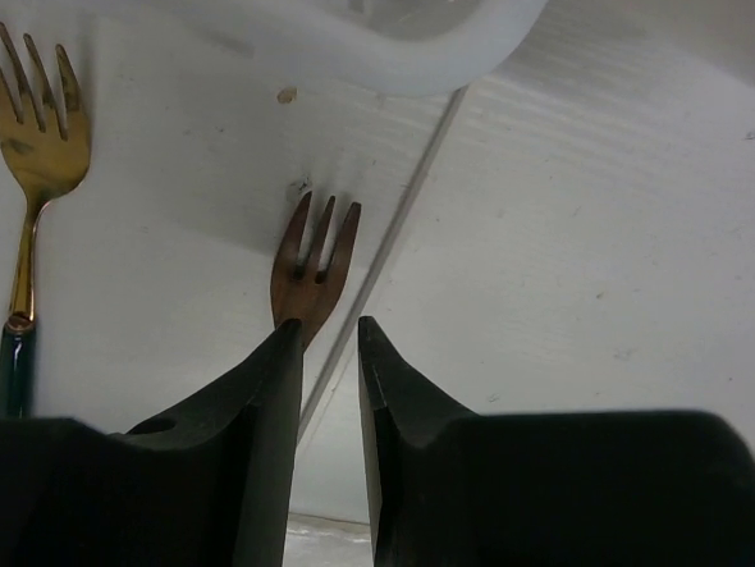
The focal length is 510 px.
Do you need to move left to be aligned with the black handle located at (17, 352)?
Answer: yes
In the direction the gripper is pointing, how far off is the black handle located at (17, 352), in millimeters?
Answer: 11 millimetres
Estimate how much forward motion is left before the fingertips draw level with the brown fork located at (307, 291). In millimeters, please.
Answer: 20 millimetres
